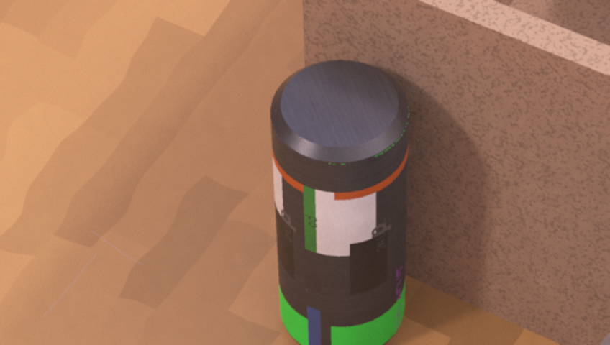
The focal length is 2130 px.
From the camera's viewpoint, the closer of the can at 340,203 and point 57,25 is the can at 340,203.
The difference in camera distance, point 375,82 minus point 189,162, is -153 millimetres.
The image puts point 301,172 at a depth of 808 millimetres.
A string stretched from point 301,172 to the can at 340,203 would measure 20 millimetres.
